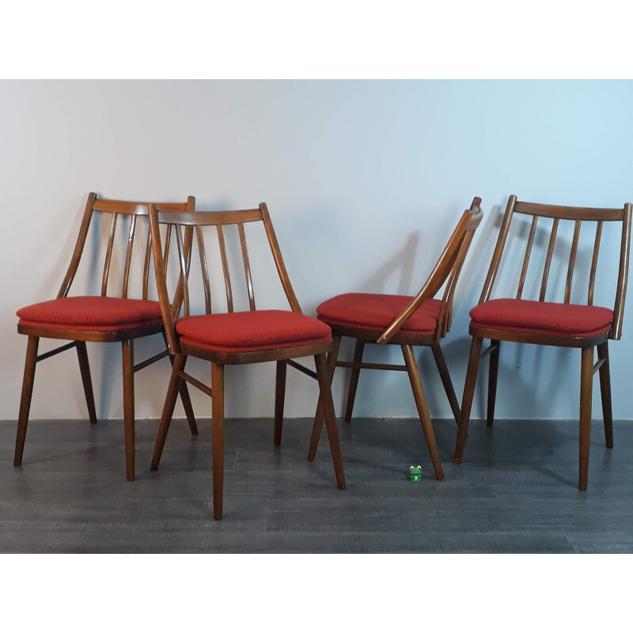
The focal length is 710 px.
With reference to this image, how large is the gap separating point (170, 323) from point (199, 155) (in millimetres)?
844

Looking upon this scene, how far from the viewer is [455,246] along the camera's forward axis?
207 cm

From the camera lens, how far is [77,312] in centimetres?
222

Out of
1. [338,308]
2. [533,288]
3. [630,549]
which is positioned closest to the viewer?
[630,549]

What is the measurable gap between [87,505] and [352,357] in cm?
119

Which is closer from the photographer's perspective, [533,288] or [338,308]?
[338,308]

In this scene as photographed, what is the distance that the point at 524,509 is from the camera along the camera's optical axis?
2.06 m

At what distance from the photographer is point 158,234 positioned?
84.4 inches

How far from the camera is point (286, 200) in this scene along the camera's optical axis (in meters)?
2.71

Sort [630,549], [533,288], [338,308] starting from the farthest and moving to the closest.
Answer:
[533,288] → [338,308] → [630,549]

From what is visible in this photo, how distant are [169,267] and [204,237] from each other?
18cm

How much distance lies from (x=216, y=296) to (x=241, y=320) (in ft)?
2.26

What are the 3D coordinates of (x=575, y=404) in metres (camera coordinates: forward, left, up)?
(2.89, -1.06, -0.36)

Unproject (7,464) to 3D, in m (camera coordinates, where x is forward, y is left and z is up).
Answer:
(2.38, 1.04, -0.50)

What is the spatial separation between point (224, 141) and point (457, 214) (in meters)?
0.94

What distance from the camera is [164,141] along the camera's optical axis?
8.77ft

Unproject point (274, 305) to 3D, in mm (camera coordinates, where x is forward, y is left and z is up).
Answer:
(2793, 164, 45)

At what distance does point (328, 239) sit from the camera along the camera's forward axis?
9.05 feet

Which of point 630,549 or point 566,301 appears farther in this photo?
point 566,301

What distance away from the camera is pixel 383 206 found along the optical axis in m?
2.74

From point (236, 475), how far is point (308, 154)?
1.23 meters

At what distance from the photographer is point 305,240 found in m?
2.75

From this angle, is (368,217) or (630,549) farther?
(368,217)
